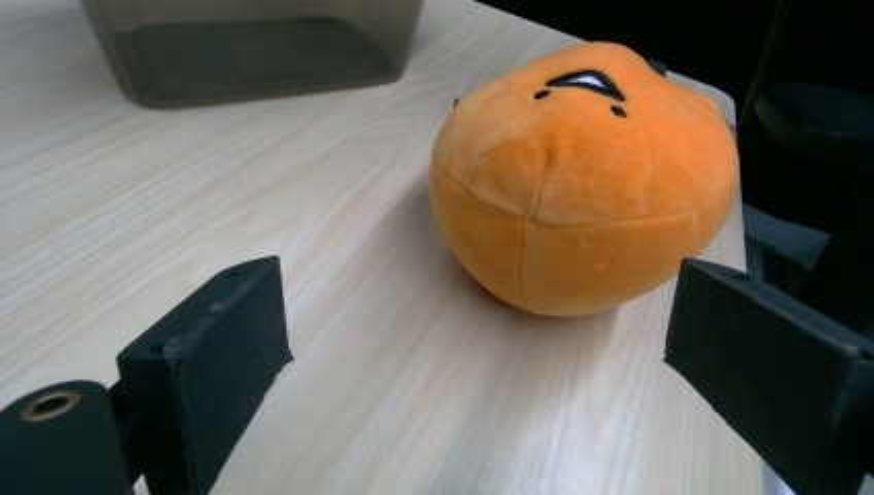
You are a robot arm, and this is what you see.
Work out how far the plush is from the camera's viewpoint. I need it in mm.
141 mm
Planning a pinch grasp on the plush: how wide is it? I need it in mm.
119 mm
